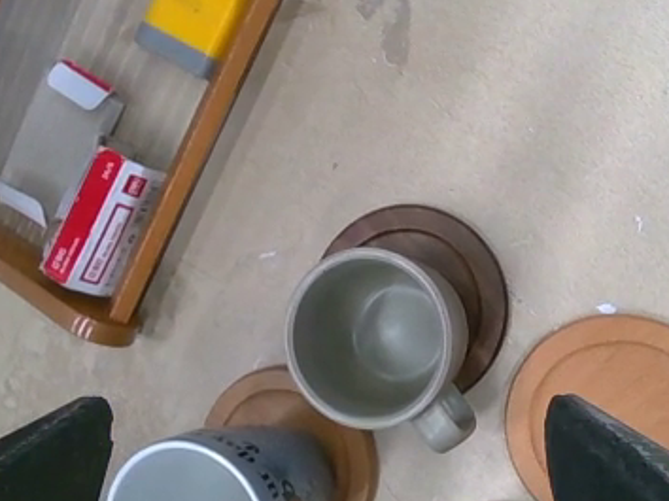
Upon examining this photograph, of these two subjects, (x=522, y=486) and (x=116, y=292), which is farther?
(x=116, y=292)

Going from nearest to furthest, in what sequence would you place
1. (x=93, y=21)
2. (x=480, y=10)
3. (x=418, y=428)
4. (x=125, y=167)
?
1. (x=418, y=428)
2. (x=480, y=10)
3. (x=125, y=167)
4. (x=93, y=21)

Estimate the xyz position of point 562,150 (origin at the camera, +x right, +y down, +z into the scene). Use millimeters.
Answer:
(95, -42, 305)

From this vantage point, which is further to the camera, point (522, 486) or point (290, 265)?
point (290, 265)

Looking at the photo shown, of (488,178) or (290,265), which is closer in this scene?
(488,178)

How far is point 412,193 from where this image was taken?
330 millimetres

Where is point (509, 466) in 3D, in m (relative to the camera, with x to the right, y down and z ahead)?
(0.074, 0.091, 0.304)

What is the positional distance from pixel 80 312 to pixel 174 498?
4.58 inches

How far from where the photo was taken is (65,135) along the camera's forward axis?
0.390m

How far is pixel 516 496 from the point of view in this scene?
302 mm

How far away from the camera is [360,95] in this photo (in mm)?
343

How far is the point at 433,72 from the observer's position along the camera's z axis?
330mm

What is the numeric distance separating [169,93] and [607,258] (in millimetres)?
230

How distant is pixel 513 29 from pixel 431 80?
4.1 centimetres

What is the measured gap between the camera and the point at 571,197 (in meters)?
0.302

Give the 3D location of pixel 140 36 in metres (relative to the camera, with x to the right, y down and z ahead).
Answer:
(-0.092, -0.102, 0.360)

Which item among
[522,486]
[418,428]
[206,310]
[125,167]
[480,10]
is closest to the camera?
[418,428]

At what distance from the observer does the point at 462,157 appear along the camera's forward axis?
32.2 centimetres

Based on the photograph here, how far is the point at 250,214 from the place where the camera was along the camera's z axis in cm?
36.1

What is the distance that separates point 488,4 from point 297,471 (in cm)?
21.2

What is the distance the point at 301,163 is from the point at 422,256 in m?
0.077

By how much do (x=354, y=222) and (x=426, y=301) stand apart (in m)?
0.050

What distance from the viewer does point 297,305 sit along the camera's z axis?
0.925 feet
